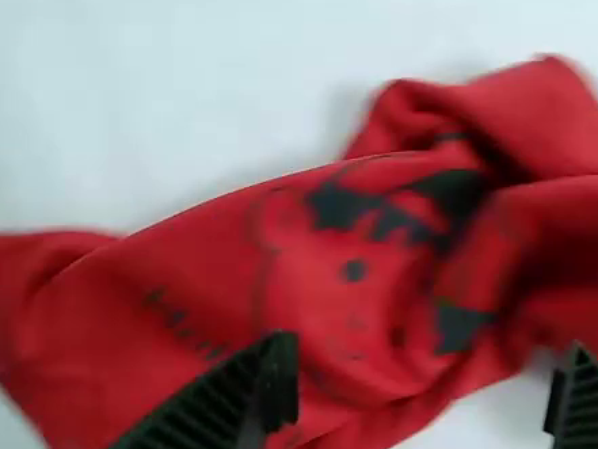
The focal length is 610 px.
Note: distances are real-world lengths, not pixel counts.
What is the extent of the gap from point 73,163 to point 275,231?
11.8cm

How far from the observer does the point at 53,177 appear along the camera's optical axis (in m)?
0.297

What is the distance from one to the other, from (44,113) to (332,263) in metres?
0.160

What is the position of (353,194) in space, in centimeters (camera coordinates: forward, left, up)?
(24.1, -2.1, 1.2)

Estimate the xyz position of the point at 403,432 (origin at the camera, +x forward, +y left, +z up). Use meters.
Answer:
(0.256, -0.045, -0.089)

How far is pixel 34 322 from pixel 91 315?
26mm

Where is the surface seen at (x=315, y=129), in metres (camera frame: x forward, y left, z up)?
(0.276, -0.007, 0.042)

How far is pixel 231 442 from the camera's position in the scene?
9.8 centimetres

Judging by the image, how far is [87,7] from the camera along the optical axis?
29.8 centimetres

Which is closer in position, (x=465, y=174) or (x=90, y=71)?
(x=465, y=174)

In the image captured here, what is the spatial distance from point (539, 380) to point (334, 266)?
0.102 m

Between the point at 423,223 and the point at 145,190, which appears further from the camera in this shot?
the point at 145,190

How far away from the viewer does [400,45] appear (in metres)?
0.271

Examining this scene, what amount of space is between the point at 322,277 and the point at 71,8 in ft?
0.581

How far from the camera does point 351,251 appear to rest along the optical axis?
0.246m

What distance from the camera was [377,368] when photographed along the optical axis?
24.4 centimetres

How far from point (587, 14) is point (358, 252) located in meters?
0.138

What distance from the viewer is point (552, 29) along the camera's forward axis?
0.259 metres

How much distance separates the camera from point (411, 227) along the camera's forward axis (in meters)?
0.248

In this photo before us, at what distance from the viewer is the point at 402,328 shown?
252 mm
